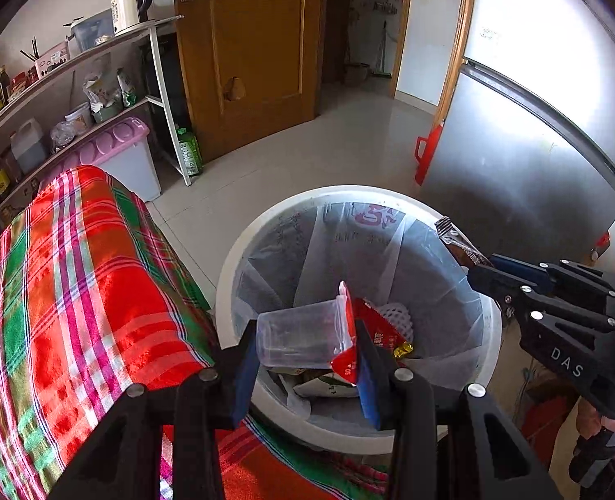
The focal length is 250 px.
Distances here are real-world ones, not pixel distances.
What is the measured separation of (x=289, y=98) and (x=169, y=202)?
82.4 cm

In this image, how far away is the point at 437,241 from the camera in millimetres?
242

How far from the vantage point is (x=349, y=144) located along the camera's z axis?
126.0 cm

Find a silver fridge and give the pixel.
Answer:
(534, 163)

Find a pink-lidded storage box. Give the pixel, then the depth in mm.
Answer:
(115,155), 658 mm

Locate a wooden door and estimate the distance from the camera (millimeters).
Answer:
(259, 61), 918 millimeters

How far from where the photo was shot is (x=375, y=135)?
1375 mm

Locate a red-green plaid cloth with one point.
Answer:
[74, 286]

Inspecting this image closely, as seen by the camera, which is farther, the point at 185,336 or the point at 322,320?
the point at 185,336

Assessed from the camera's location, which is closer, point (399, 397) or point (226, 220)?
point (399, 397)

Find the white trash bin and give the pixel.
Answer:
(267, 225)

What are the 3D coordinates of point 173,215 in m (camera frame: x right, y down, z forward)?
(-0.523, -0.141, 0.882)

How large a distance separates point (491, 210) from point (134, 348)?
0.669m

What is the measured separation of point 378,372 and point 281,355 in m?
0.048

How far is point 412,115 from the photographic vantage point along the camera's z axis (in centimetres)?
174.1

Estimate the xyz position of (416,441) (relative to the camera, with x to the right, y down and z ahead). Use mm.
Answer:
(27, 46, 44)

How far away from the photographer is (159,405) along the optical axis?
59 mm

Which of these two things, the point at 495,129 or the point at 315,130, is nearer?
the point at 495,129

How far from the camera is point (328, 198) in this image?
25.5cm

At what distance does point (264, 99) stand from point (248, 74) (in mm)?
174

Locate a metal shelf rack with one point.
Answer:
(159, 70)

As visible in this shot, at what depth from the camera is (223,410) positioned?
0.060 m

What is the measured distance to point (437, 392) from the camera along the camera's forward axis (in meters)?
0.068
